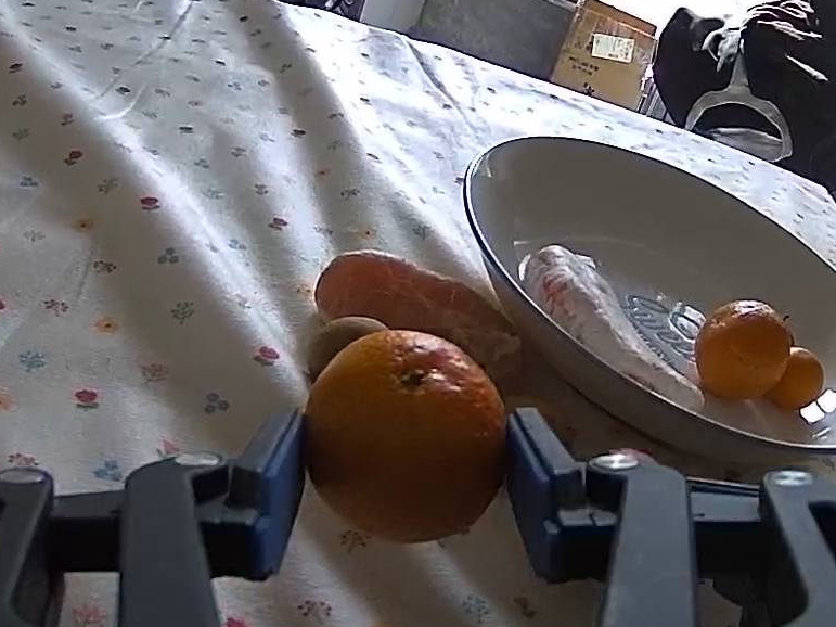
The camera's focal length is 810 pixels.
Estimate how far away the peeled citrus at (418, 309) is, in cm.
27.3
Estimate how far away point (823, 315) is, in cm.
34.6
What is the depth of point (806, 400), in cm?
29.5
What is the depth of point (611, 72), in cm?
244.9
